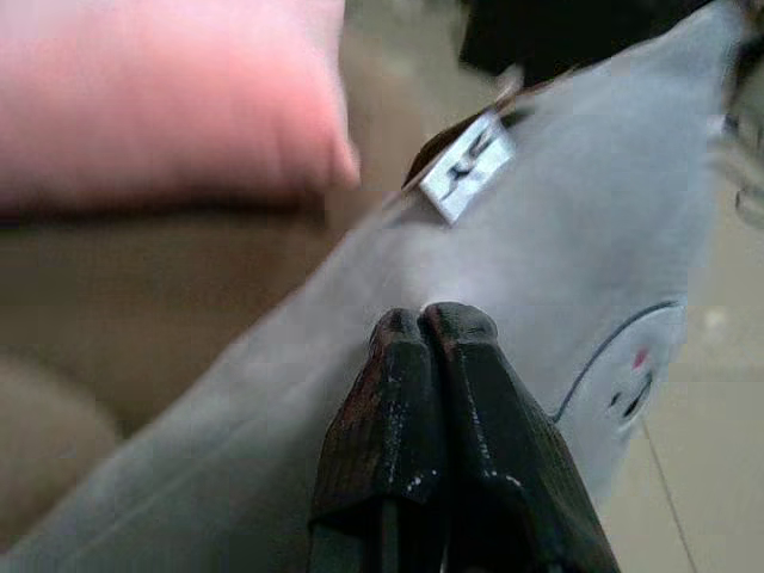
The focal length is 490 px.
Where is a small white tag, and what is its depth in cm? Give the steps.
Pixel: (484, 148)
Edges: (450, 148), (487, 181)
Span in the image = sqrt((487 - 450)^2 + (181 - 148)^2) = 50 px
Actual span: about 1.3 cm
Depth = focal length * actual span / span in the image = 490 * 1.3 / 50 = 12.7 cm
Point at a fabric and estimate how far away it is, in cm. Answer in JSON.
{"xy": [581, 239], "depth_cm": 13.7}
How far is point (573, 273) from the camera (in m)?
0.137
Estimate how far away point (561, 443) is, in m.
0.067
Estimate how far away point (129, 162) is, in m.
0.349
